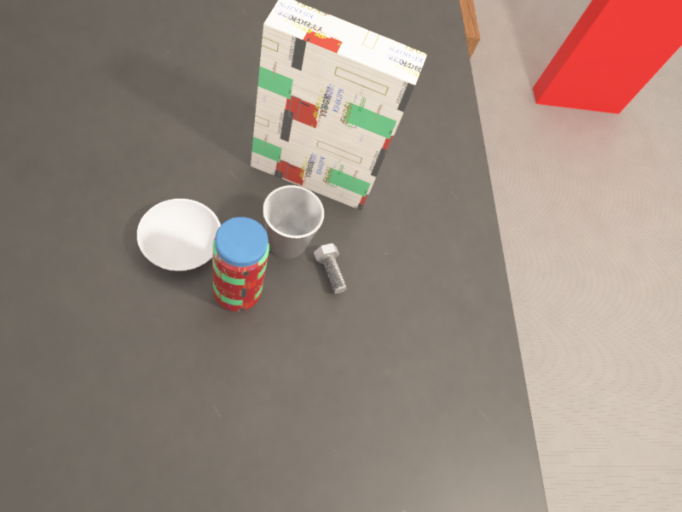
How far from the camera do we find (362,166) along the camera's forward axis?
2.702 ft

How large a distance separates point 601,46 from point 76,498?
6.406ft

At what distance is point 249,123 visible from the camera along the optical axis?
0.950m

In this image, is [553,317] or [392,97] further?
[553,317]

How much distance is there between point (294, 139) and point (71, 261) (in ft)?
1.144

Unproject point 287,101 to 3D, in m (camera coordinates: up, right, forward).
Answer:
(0.203, -0.070, 0.763)

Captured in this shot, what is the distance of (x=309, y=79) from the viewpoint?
0.718m

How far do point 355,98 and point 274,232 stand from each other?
0.668 feet

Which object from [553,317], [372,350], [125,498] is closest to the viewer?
[125,498]

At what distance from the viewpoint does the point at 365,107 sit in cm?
72.5

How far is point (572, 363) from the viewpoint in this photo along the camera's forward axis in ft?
5.520

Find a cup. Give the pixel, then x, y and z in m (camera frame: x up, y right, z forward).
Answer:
(291,219), at (0.054, -0.073, 0.863)

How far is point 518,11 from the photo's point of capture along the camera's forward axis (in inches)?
93.51

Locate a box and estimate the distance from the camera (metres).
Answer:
(328, 101), 0.737 metres

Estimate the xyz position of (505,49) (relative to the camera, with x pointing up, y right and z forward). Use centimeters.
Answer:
(80.6, 64.3, 225.4)

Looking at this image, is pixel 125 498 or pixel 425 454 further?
pixel 425 454

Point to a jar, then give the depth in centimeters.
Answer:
[239, 263], 66.9 centimeters

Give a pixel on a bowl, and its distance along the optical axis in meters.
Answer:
[178,234], 0.831 meters

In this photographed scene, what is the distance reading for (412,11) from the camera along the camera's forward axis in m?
1.153

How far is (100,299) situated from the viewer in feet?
2.527

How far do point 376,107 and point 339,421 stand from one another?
406 millimetres
